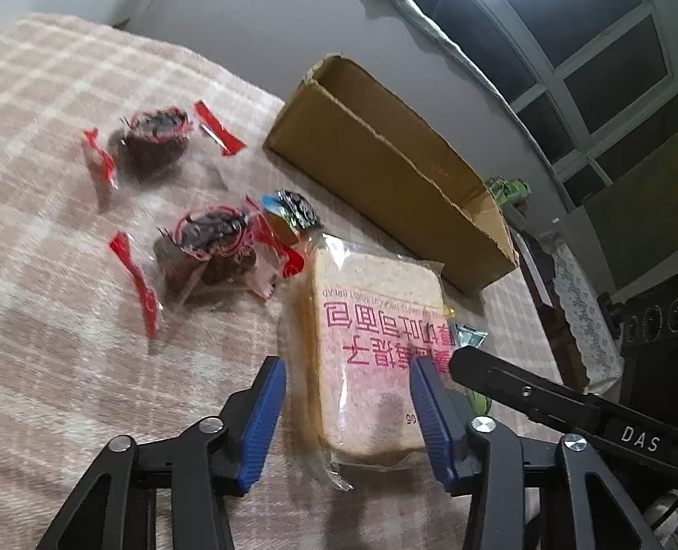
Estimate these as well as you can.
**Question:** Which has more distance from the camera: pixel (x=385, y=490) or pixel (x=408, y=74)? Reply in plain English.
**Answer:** pixel (x=408, y=74)

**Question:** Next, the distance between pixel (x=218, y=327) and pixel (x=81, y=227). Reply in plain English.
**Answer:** Around 8.3 cm.

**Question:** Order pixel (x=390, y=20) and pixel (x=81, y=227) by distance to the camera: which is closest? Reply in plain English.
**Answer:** Pixel (x=81, y=227) is closest.

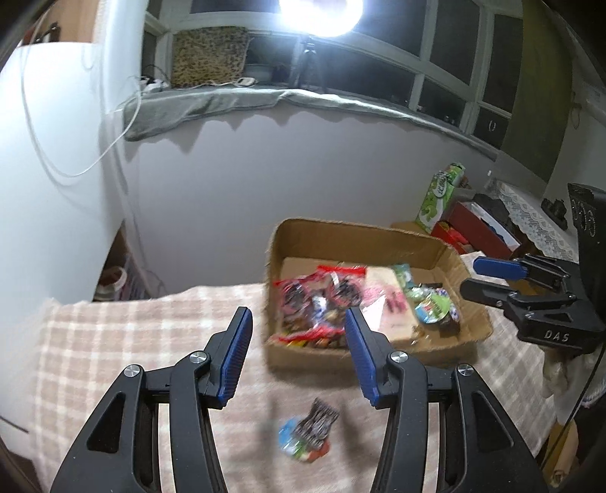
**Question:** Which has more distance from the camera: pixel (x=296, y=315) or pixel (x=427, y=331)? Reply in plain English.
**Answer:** pixel (x=427, y=331)

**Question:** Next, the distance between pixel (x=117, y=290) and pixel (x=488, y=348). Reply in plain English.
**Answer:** Around 82.4 cm.

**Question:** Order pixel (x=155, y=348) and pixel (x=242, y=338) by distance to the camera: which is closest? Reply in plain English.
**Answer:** Pixel (x=242, y=338) is closest.

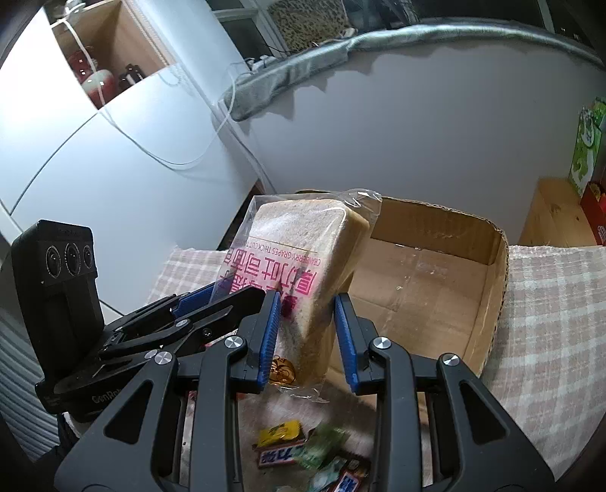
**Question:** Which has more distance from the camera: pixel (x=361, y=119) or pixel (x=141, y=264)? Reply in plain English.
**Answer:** pixel (x=361, y=119)

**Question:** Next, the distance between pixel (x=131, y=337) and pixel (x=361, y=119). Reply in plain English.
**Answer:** Around 62.1 cm.

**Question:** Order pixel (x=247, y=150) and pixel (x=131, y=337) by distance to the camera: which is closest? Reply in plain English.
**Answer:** Pixel (x=131, y=337) is closest.

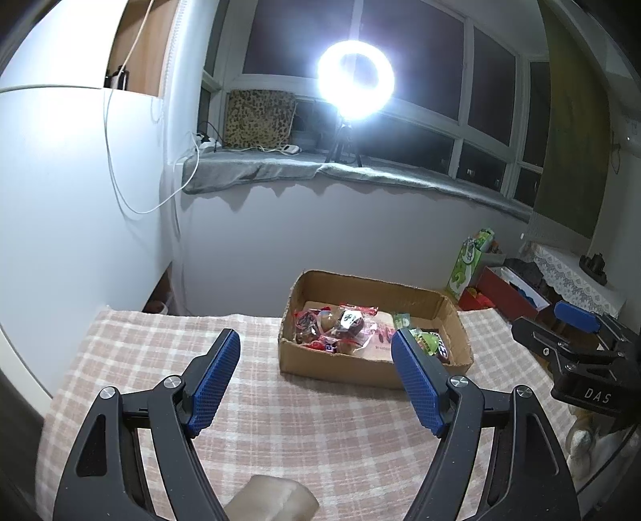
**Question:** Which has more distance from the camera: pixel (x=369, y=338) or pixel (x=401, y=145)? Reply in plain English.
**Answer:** pixel (x=401, y=145)

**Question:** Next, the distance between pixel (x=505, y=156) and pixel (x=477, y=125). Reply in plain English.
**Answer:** Around 43.0 cm.

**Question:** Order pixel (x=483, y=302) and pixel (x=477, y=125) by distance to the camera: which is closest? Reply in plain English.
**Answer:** Pixel (x=483, y=302) is closest.

